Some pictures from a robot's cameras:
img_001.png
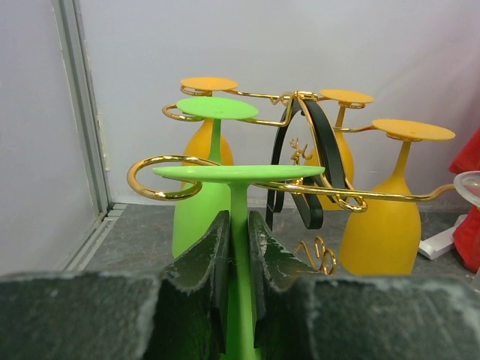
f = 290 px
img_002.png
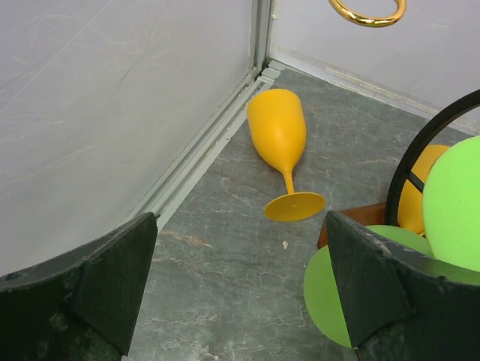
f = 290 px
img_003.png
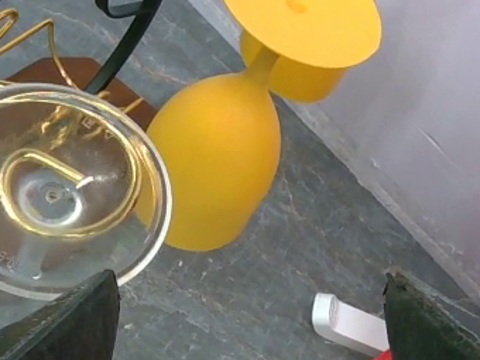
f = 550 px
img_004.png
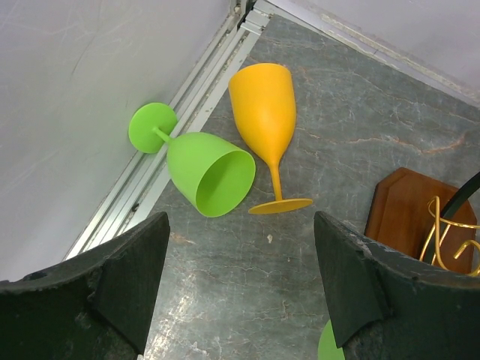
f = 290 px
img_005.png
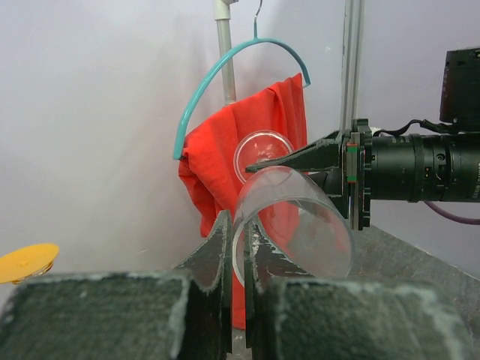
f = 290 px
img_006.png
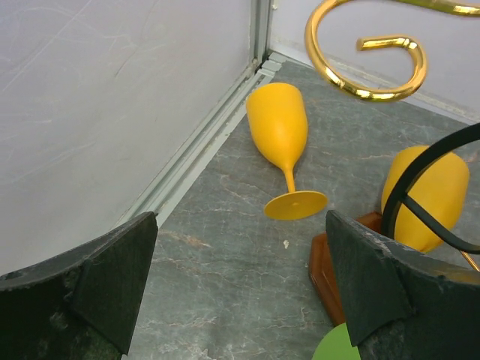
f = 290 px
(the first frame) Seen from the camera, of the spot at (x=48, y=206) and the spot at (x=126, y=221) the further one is the spot at (x=126, y=221).
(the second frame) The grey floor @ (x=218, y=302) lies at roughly 331 millimetres from the camera.
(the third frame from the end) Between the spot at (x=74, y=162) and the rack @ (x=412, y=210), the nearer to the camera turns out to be the spot at (x=74, y=162).
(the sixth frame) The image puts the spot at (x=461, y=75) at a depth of 434 millimetres.
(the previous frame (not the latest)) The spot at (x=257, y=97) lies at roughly 468 millimetres from the camera.
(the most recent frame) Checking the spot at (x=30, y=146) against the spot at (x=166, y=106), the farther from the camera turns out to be the spot at (x=166, y=106).
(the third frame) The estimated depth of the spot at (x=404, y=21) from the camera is 481 millimetres.
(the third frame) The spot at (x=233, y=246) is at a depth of 476 millimetres.
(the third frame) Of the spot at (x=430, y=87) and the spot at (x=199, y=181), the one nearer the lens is the spot at (x=199, y=181).
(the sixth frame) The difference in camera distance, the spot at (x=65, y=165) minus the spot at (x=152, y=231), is 160 millimetres.
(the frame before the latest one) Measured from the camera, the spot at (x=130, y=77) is 490 millimetres away.
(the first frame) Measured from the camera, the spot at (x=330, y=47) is 536 millimetres away.
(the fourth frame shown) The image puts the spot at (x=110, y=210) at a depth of 401 millimetres.
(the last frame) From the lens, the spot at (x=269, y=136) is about 377 millimetres away.
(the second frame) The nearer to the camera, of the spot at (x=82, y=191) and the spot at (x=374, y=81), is the spot at (x=82, y=191).
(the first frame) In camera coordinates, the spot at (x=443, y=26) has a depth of 520 millimetres.
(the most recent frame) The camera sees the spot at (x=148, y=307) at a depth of 319 millimetres.
